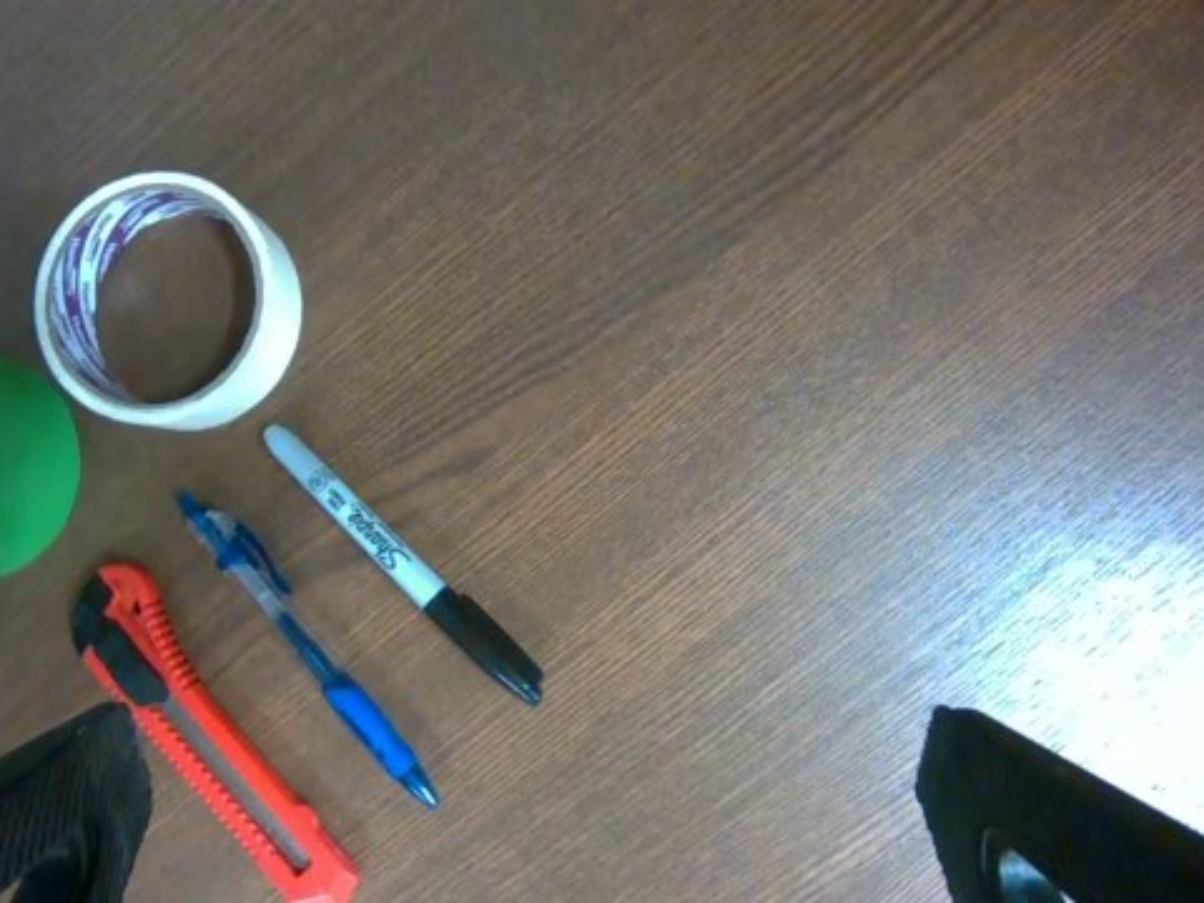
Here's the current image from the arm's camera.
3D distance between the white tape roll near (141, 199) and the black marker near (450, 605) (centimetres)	18.5
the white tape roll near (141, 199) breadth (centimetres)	9.3
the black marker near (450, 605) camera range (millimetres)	284
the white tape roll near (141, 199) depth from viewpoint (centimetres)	29.4
